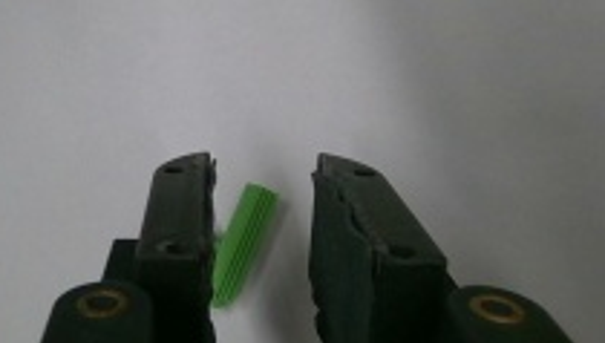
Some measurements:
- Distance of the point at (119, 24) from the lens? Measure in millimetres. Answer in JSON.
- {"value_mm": 140}
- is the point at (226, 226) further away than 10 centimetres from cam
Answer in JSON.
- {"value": true}
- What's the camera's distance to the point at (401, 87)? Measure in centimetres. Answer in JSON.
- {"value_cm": 13.6}
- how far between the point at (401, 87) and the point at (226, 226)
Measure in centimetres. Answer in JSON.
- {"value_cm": 4.7}
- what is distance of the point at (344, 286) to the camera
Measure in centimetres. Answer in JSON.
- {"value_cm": 8.5}
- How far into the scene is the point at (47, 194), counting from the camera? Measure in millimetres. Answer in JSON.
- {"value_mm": 131}
